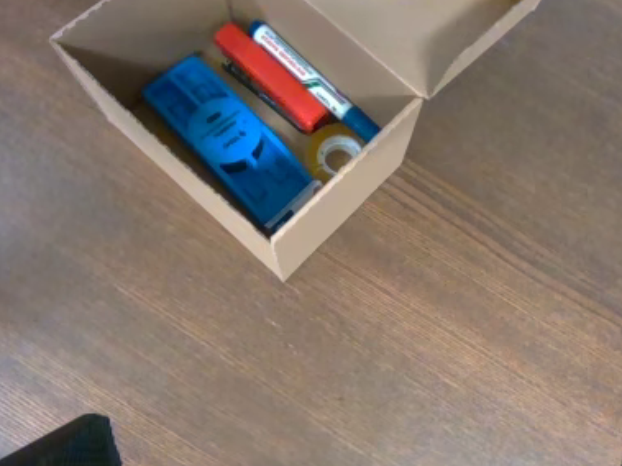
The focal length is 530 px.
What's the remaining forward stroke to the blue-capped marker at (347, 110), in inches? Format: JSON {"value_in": 13.1}
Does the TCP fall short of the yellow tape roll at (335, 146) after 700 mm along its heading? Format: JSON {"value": false}
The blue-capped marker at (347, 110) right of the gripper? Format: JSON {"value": false}
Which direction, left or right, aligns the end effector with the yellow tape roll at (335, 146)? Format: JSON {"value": "left"}
